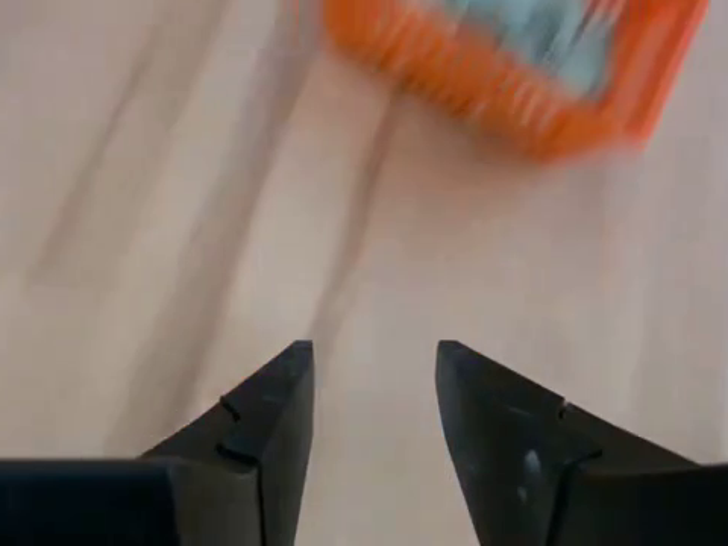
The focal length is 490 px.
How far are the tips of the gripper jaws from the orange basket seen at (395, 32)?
Roughly 154 mm.

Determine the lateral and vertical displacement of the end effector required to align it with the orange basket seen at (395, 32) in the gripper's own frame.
Right: 18 mm, up: 80 mm.

